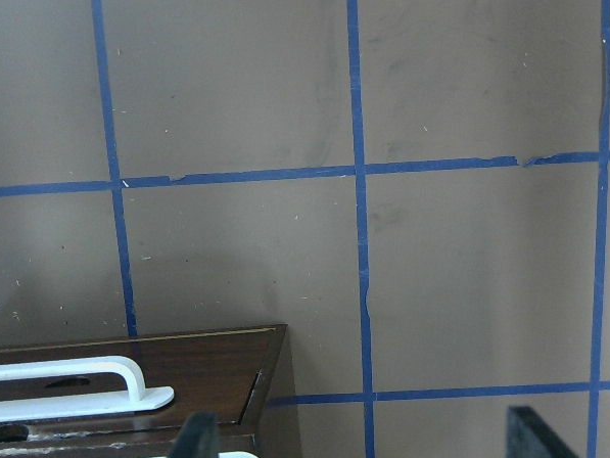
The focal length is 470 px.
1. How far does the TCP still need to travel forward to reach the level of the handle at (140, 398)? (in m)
About 0.165 meters
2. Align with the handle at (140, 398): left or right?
Left
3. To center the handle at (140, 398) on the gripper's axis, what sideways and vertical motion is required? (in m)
Left by 0.141 meters, down by 0.066 meters
